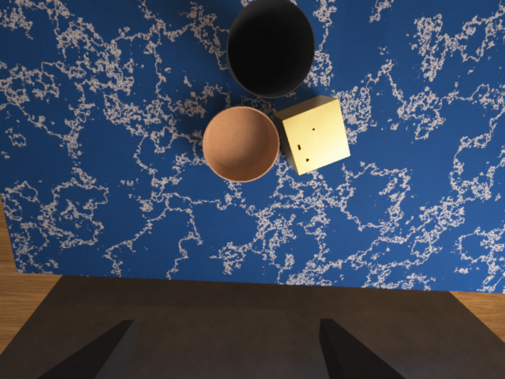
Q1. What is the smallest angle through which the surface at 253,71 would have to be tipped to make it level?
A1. ~0 deg

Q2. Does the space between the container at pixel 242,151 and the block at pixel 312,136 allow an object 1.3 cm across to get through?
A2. No

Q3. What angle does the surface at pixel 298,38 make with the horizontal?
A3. ~89 deg

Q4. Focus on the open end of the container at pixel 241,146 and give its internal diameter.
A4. ~11.9 cm

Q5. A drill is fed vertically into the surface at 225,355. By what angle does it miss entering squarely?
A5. ~90 deg

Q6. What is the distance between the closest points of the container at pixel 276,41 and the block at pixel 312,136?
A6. ~4.6 cm

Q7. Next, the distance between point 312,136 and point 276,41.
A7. ~15.4 cm

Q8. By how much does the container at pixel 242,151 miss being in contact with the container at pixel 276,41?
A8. ~2.4 cm

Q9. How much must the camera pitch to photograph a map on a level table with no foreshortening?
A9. ~24 deg

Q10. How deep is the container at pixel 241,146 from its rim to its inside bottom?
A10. ~4.9 cm

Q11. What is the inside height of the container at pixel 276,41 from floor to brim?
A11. ~15.7 cm

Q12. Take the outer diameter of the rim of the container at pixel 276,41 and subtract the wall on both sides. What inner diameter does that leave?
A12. ~9.2 cm

